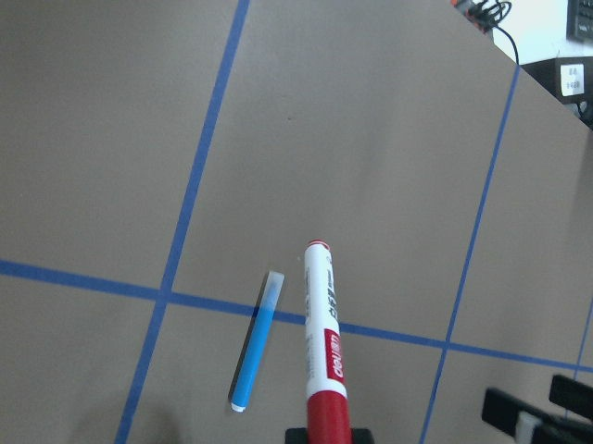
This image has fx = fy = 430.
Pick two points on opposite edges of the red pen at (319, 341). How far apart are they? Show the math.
Physical size ≈ 1.5 cm
Edges: (305, 342), (340, 341)
Apparent size = √((340 − 305)² + (342 − 341)²) = 35 px
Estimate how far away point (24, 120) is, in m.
0.30
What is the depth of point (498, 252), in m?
0.62
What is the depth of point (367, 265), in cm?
48.9
